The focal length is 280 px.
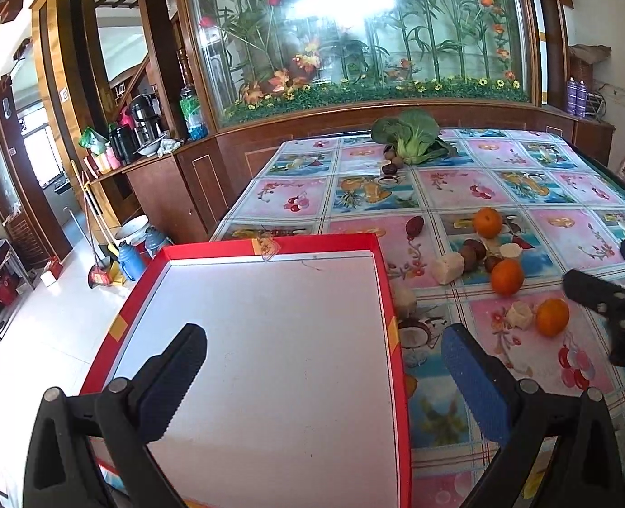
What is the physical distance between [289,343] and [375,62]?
1364 millimetres

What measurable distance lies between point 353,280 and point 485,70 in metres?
1.491

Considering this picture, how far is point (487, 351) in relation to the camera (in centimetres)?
17.8

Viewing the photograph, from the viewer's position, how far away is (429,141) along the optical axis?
1.447ft

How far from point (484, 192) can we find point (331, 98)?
3.630 ft

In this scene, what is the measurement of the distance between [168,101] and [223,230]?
1320mm

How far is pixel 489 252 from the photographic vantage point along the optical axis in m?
0.262

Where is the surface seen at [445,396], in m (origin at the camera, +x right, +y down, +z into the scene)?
(0.093, 0.101, 0.161)

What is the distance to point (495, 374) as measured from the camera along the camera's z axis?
0.066 m

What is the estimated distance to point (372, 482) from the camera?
12.5 centimetres

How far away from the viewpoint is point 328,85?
1189mm

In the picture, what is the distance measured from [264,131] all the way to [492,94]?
1.209 m

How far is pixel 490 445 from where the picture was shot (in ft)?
0.397

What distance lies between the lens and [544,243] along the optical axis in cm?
24.7

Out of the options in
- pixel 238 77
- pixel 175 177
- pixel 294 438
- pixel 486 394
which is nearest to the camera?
pixel 486 394

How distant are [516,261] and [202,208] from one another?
1.528 meters

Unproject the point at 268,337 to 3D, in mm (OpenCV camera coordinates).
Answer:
(-38, 71, 227)

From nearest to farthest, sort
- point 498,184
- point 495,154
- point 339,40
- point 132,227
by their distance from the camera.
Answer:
point 498,184 → point 495,154 → point 339,40 → point 132,227

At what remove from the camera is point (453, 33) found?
3.031 ft

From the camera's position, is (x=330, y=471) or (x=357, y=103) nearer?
(x=330, y=471)

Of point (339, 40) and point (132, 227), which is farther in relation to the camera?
point (132, 227)

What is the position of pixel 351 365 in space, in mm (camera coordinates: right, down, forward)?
(28, 84, 196)

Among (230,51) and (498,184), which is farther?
(230,51)
